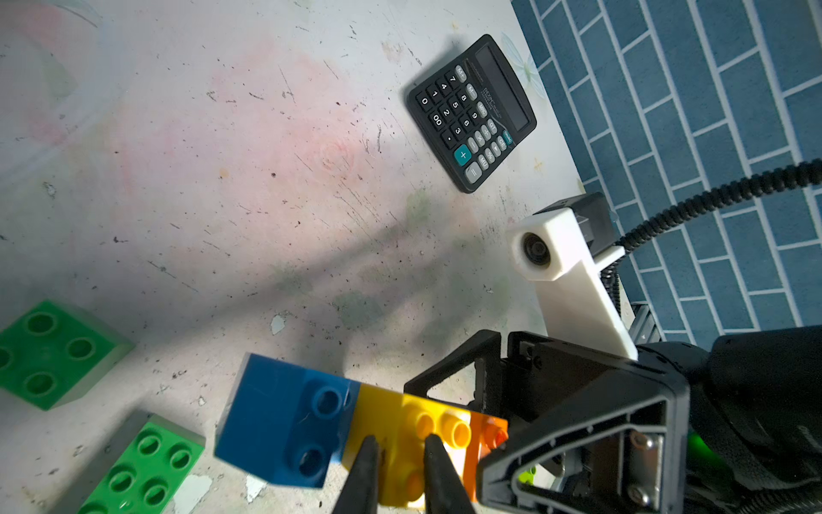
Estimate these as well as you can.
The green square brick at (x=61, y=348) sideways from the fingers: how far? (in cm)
From here, 14.3 cm left.

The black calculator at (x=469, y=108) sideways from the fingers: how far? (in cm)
From here, 7.7 cm right.

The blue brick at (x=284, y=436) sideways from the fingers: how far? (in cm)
From here, 3.6 cm left.

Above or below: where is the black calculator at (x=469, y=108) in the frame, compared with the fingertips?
In the frame, the black calculator at (x=469, y=108) is above the fingertips.

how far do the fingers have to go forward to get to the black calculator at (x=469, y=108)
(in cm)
Around 30.9 cm to go.

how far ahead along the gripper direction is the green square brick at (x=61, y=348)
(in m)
Roughly 0.033 m.

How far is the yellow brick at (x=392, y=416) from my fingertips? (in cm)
1.0 cm in a straight line.

